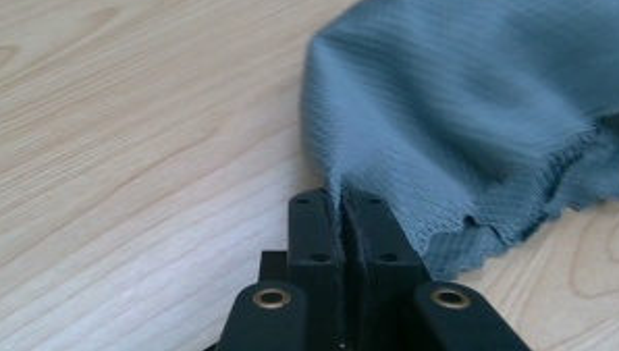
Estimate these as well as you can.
Question: Can you see whether pixel (x=96, y=302) or pixel (x=13, y=102) is farther from the camera?
Answer: pixel (x=13, y=102)

Question: how far away is pixel (x=559, y=241) from the camera in this shot
Use centimeters.
Answer: 16

Question: how far away is pixel (x=7, y=15) from the camera in this shot
Use centimeters.
Answer: 21

Question: Where along the depth axis is pixel (x=219, y=104), counting from the camera (centimeters)?
Answer: 19

Question: How far off is pixel (x=615, y=88) from whoever took this picture (centimeters)?
Answer: 16

